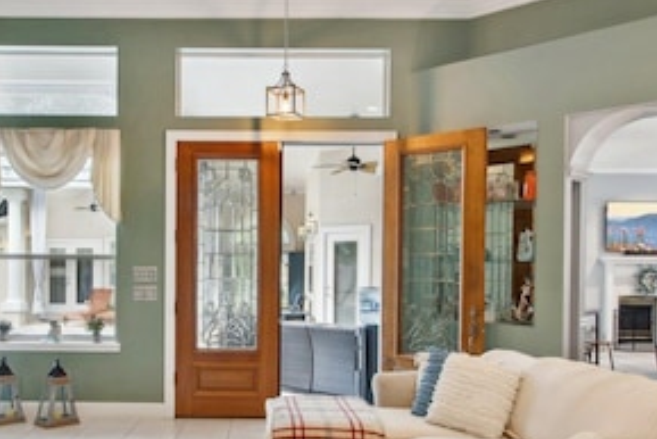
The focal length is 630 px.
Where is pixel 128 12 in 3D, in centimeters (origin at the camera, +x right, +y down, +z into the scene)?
(-175, -176, 546)

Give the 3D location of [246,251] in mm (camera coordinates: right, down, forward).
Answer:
(-757, 299, 5599)

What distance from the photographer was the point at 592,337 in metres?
8.48

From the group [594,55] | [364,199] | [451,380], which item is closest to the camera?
[451,380]

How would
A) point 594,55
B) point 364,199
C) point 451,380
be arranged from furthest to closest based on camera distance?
1. point 364,199
2. point 594,55
3. point 451,380

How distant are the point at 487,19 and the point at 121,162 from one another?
3349 mm

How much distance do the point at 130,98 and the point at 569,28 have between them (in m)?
3.59

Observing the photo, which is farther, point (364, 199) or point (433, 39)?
point (364, 199)

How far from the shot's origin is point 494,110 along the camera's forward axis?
5.36 meters

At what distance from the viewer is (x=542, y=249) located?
513cm

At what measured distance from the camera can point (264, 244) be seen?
18.3ft

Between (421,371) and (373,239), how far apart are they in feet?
18.0

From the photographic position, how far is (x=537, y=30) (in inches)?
218

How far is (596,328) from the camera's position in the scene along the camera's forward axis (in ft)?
30.1

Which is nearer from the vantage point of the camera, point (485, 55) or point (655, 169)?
point (485, 55)

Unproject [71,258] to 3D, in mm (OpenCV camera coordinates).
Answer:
(-2402, 365, 5622)

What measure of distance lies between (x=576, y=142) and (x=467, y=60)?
4.01 feet

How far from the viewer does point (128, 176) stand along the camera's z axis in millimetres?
5440

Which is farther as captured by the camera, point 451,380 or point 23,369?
point 23,369

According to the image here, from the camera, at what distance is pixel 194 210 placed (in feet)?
18.1

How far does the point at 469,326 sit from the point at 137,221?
291 cm

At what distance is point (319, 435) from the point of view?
3201mm

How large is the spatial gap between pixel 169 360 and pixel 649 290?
25.6ft
